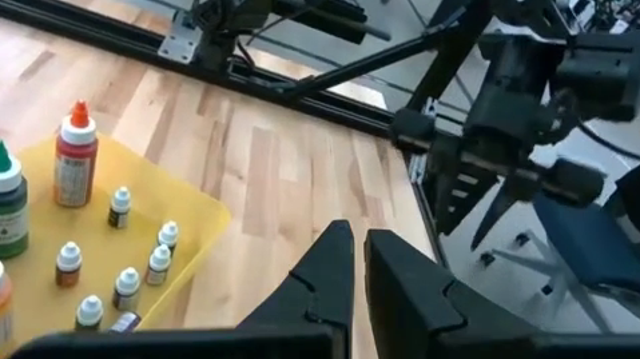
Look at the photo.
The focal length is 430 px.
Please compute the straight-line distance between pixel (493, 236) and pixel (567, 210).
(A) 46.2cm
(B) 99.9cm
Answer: (A) 46.2cm
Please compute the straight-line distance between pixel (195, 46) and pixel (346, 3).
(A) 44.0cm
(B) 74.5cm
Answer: (A) 44.0cm
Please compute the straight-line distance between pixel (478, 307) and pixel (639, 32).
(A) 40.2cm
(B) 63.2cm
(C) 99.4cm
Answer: (A) 40.2cm
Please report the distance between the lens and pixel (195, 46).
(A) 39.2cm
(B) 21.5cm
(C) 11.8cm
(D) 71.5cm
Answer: (D) 71.5cm
